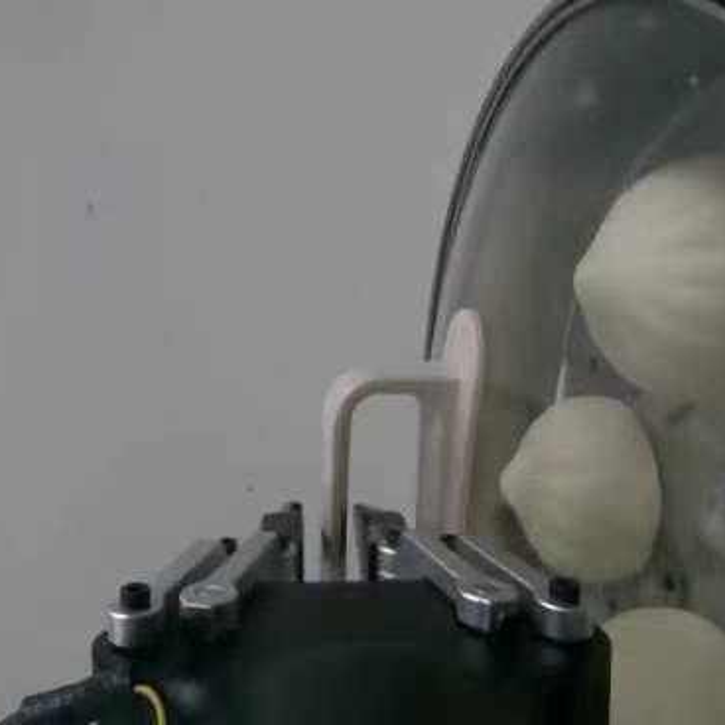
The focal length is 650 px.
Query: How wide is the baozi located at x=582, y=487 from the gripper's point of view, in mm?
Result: 58
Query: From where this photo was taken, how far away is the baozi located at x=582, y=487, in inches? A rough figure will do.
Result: 10
